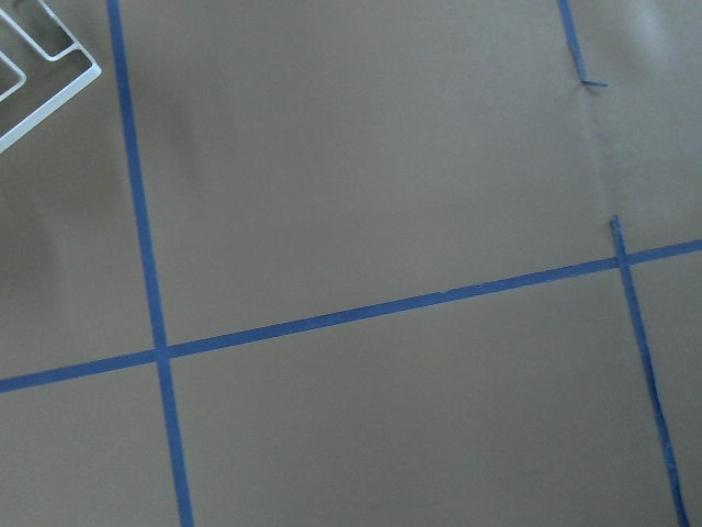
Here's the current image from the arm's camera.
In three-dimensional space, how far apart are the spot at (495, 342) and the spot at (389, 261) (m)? Best guess: 0.11 metres.
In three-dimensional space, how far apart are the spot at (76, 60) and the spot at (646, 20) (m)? Best guess: 0.51 metres.
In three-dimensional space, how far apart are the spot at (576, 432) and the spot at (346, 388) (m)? Best guess: 0.20 metres.
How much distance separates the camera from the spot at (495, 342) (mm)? Close to 433 millimetres.
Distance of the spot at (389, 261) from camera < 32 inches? Yes
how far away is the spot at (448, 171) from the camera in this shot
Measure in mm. Its depth is about 444 millimetres.
